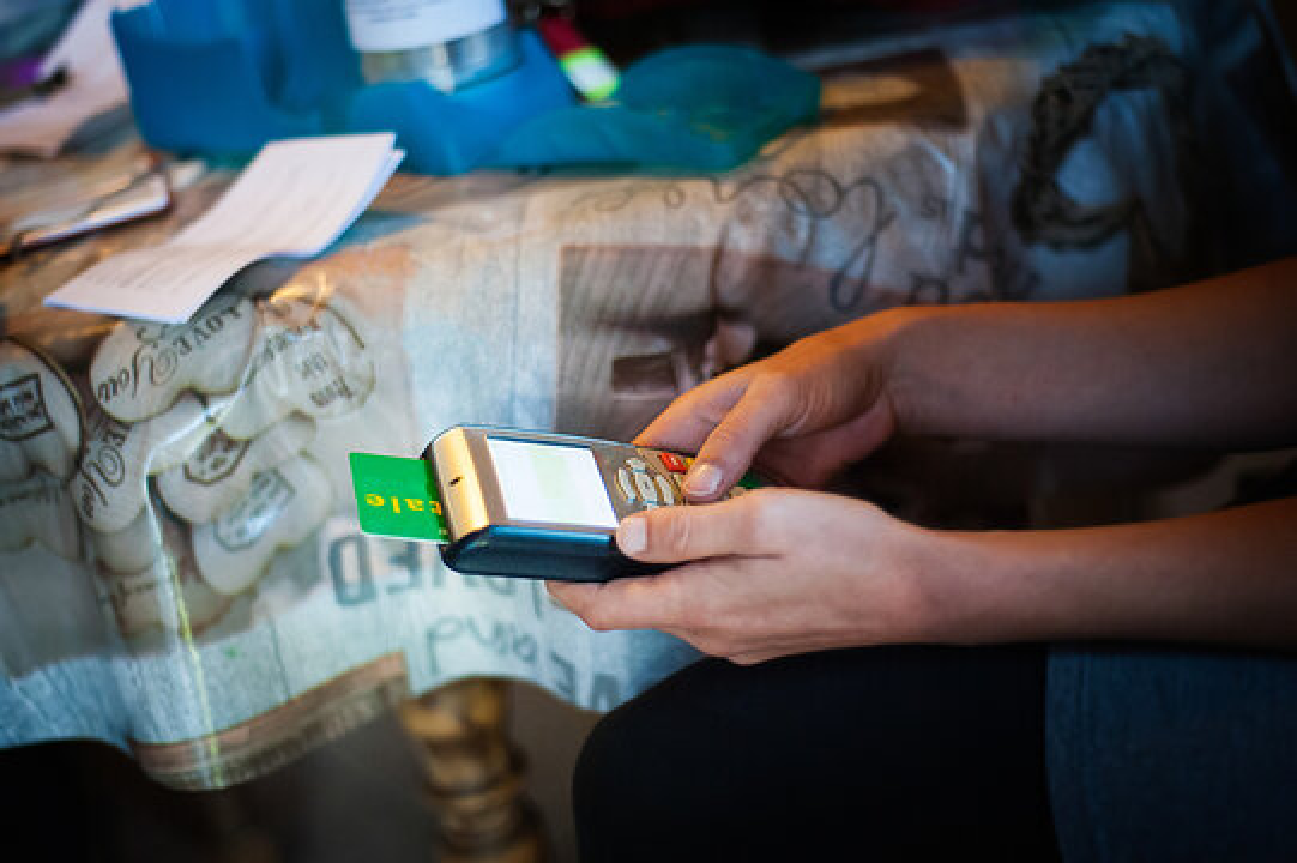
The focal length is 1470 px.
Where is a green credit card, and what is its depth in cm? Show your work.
Position in the image: (396, 497)
Opposite edges: (351, 456), (449, 540)
Apparent size = sqrt((449 - 351)^2 + (540 - 456)^2) = 129 px
Physical size ≈ 5.7 cm
Distance from the camera = focal length * physical size / apparent size = 1470 * 5.7 / 129 = 65.0 cm
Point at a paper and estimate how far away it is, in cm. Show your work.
Position in the image: (243, 228)
Opposite edges: (51, 305), (391, 147)
Apparent size = sqrt((391 - 51)^2 + (305 - 147)^2) = 375 px
Physical size ≈ 22.0 cm
Distance from the camera = focal length * physical size / apparent size = 1470 * 22.0 / 375 = 86.2 cm
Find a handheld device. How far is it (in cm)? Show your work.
Position in the image: (526, 499)
Opposite edges: (358, 499), (756, 485)
Apparent size = sqrt((756 - 358)^2 + (499 - 485)^2) = 398 px
Physical size ≈ 18.2 cm
Distance from the camera = focal length * physical size / apparent size = 1470 * 18.2 / 398 = 67.2 cm
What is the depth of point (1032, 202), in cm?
93.3
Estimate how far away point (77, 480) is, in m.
0.73
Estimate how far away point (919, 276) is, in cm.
88.7
